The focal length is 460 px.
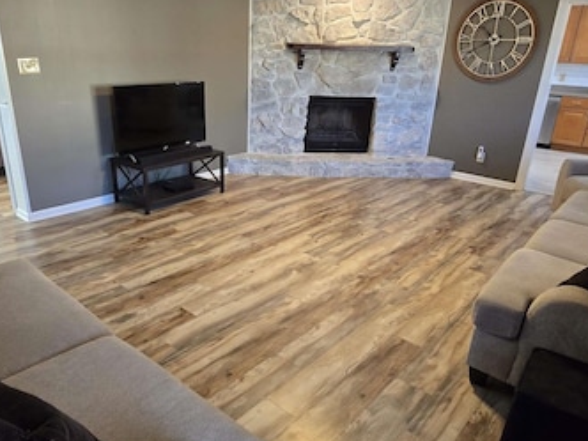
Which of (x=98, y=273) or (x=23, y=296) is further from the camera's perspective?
(x=98, y=273)

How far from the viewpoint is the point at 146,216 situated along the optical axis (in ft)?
13.6

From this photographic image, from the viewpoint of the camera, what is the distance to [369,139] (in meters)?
6.07

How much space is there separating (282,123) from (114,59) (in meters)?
2.27

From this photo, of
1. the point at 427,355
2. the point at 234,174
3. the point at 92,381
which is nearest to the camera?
the point at 92,381

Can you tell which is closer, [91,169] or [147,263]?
[147,263]

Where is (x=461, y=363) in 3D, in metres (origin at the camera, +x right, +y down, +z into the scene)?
(0.85, 0.74, 2.38)

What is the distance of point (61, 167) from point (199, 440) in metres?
3.57

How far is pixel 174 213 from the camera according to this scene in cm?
426

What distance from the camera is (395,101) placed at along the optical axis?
19.3 feet

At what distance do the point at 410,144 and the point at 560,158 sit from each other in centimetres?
263

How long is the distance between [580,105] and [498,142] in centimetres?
262

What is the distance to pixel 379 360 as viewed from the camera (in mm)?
2368

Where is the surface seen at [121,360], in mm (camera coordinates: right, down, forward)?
(-584, 472, 1494)

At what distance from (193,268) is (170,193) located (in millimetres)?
1496

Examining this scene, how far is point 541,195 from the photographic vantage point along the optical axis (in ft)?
17.2

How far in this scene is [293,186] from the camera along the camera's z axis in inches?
207

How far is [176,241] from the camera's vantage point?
3.64 meters

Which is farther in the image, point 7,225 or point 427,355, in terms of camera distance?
point 7,225

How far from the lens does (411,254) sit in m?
3.63

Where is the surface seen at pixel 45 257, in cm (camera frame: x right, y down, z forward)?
(-184, 28, 328)

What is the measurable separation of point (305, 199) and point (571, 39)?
5.32 meters

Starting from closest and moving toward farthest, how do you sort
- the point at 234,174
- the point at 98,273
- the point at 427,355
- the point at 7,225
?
the point at 427,355, the point at 98,273, the point at 7,225, the point at 234,174
